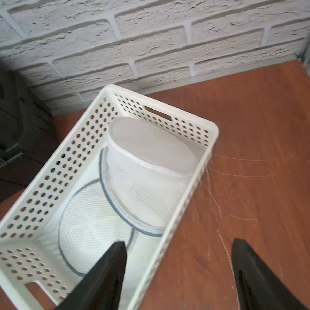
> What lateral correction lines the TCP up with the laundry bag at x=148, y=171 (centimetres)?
Left 5 cm.
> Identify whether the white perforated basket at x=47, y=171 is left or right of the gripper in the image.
Left.
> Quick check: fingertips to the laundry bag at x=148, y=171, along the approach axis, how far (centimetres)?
About 16 cm.
